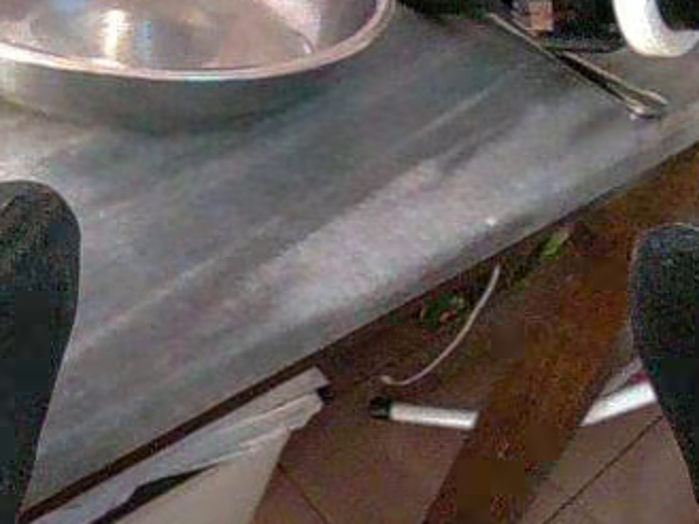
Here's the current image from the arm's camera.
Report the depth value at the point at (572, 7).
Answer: Approximately 29.1 centimetres.
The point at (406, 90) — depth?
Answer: Approximately 27.4 centimetres.
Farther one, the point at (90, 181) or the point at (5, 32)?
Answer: The point at (5, 32).
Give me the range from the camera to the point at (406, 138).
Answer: Approximately 25.5 centimetres.
